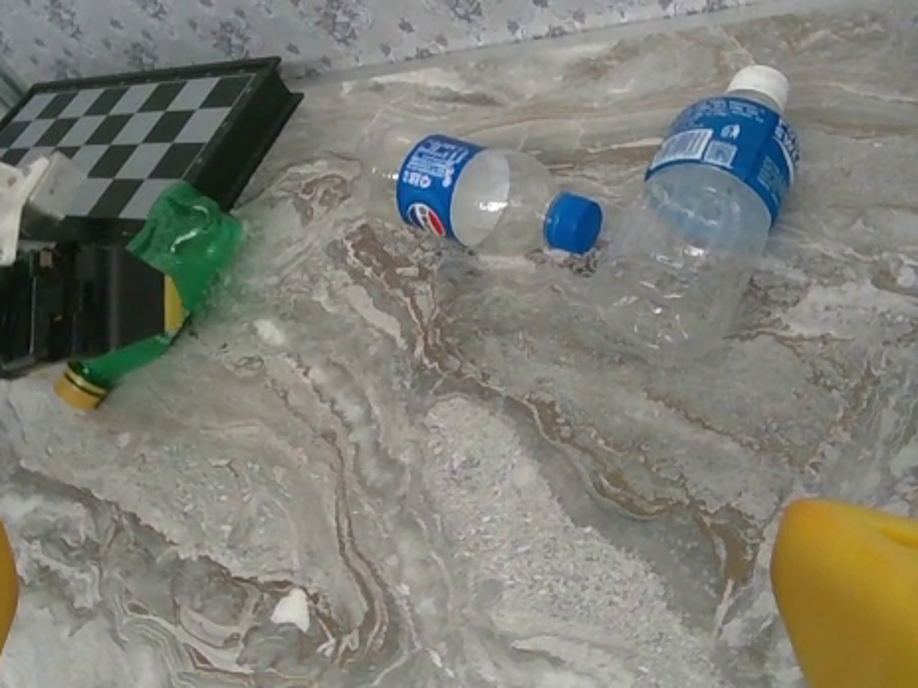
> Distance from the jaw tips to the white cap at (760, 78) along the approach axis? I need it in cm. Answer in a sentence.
The along-axis distance from the fingertips to the white cap at (760, 78) works out to 32.7cm.
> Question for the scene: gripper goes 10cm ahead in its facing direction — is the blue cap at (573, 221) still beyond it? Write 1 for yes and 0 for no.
1
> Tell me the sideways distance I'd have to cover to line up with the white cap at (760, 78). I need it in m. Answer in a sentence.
The arm's lateral step to align the jaws with the white cap at (760, 78) is 0.193m to the right.
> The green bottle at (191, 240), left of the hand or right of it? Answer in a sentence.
In this image, the green bottle at (191, 240) sits on the gripper's left.
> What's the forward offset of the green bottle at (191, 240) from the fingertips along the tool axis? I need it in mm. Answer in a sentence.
The approach depth from the fingertips to the green bottle at (191, 240) is about 395mm.
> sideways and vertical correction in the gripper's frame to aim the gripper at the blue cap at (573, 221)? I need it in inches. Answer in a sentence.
The sideways and vertical offset from the gripper's axis to the blue cap at (573, 221) is 3.9in to the right and 3.3in down.
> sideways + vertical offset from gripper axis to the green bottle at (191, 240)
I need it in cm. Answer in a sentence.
The alignment correction needed for the green bottle at (191, 240) in gripper coordinates is 12.7cm to the left and 13.8cm down.
